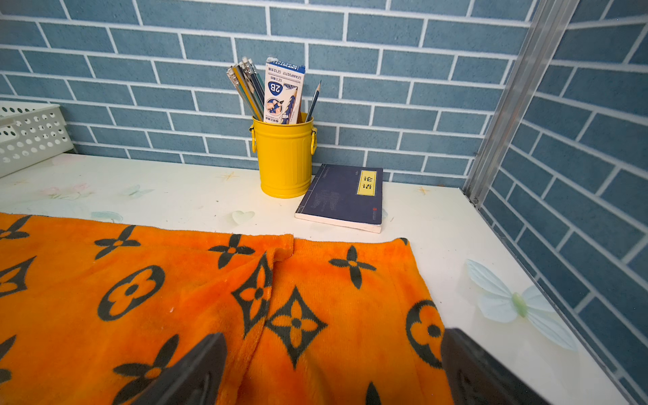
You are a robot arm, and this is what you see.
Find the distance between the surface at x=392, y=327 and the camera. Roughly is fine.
about 223 mm
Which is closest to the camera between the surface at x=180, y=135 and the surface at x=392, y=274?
the surface at x=392, y=274
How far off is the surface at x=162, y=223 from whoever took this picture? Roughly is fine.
about 327 mm
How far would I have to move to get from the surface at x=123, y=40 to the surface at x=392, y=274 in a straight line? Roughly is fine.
about 585 mm
